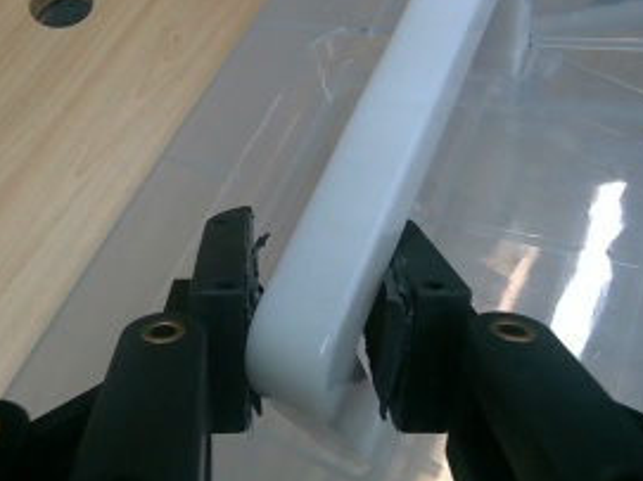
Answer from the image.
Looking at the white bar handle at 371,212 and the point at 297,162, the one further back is the point at 297,162.
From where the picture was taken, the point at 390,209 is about 10 centimeters away.
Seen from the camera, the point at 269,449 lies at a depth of 30 centimeters.
